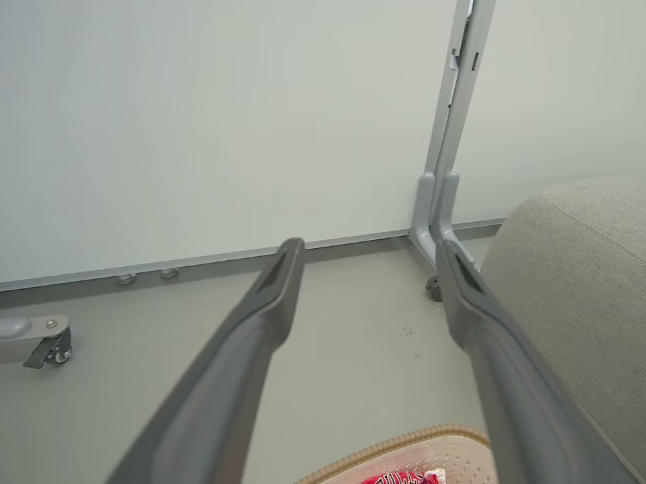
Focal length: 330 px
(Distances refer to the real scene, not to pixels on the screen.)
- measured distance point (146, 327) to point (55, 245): 0.216 m
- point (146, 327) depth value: 0.676 m
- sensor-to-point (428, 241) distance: 0.785 m
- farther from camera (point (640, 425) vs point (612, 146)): Point (612, 146)
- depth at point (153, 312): 0.703 m
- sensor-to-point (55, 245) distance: 0.633 m
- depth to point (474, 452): 0.371 m
